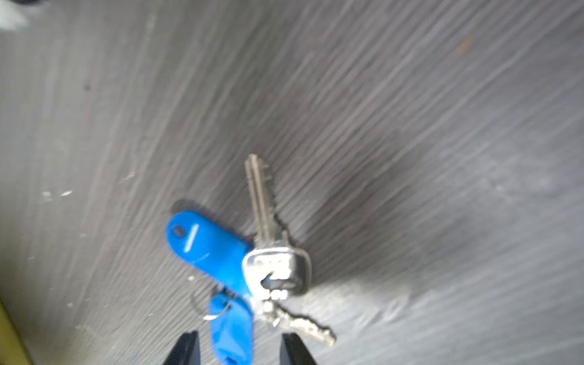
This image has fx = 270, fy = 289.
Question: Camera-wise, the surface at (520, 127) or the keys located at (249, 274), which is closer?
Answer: The surface at (520, 127)

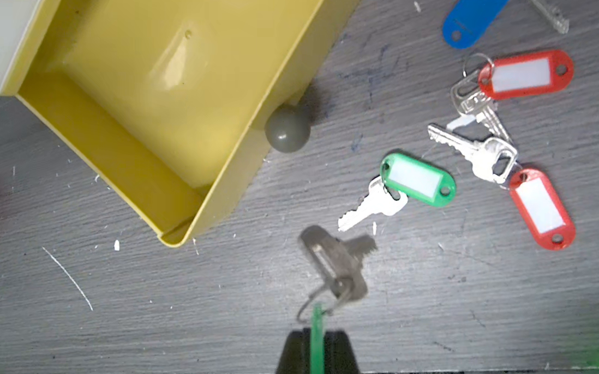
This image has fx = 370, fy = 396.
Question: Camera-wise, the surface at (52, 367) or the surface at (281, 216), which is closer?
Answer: The surface at (281, 216)

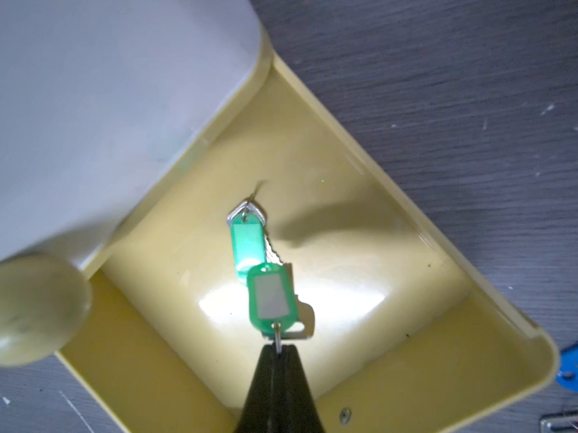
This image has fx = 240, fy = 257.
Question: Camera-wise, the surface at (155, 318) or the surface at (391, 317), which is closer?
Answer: The surface at (391, 317)

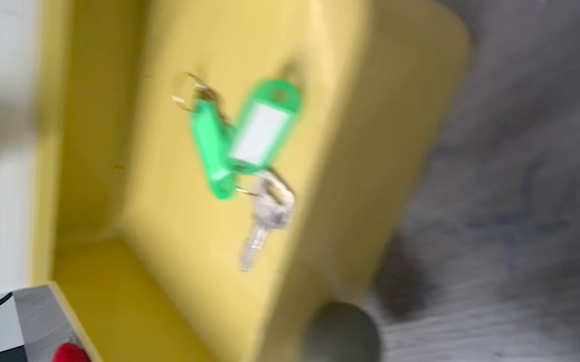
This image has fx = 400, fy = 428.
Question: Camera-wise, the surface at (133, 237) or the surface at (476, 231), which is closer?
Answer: The surface at (476, 231)

